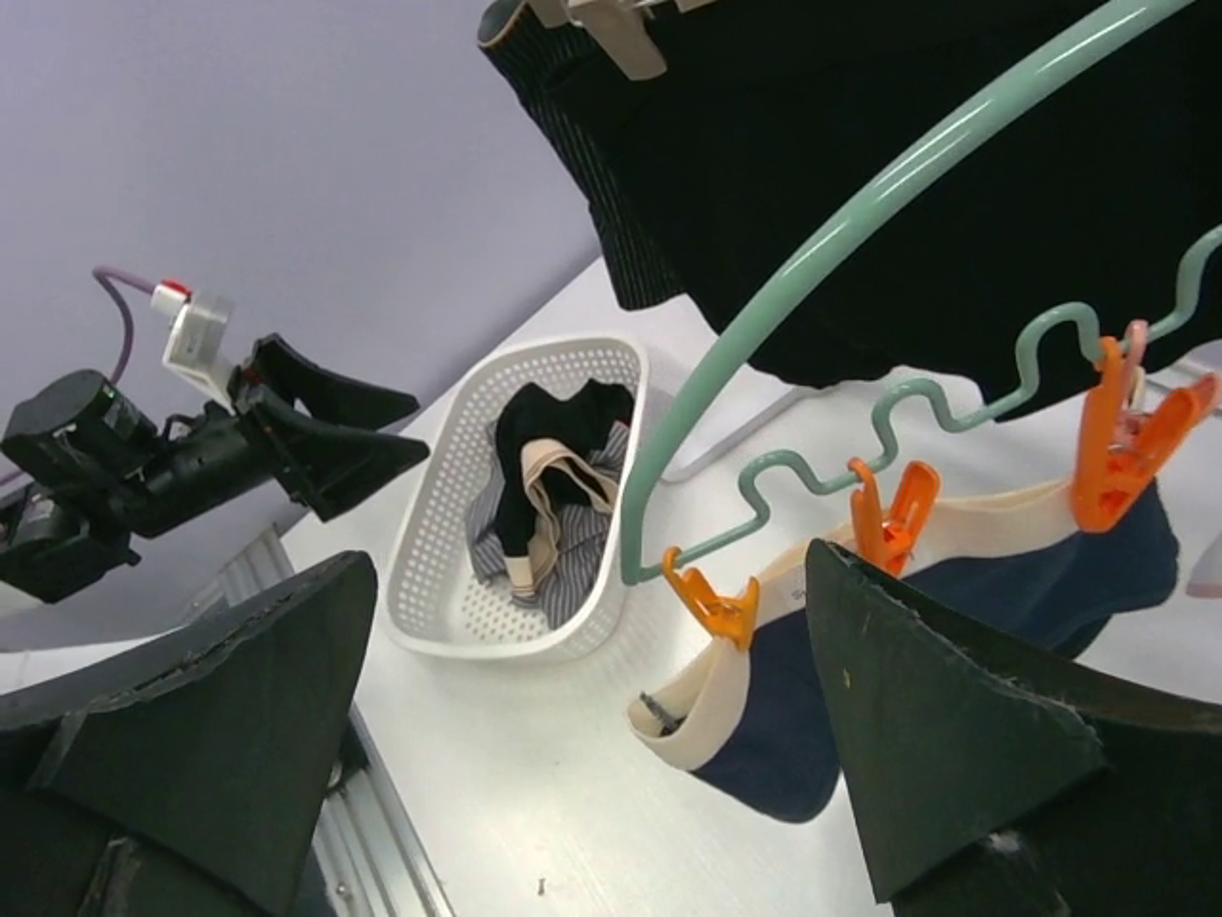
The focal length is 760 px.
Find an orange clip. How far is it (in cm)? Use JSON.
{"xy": [888, 535], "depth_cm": 28.1}
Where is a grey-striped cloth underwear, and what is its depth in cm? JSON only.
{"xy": [566, 587], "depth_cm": 69.0}
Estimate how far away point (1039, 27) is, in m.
0.259
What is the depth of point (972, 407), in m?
0.664
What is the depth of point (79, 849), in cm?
6.7
